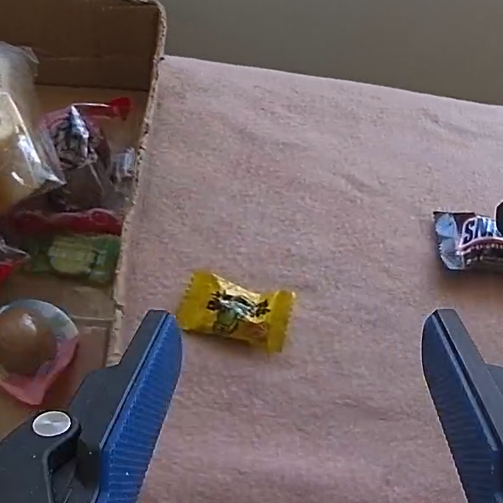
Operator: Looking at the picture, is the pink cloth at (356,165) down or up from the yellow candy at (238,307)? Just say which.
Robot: up
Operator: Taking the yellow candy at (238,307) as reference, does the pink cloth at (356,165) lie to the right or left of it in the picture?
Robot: right
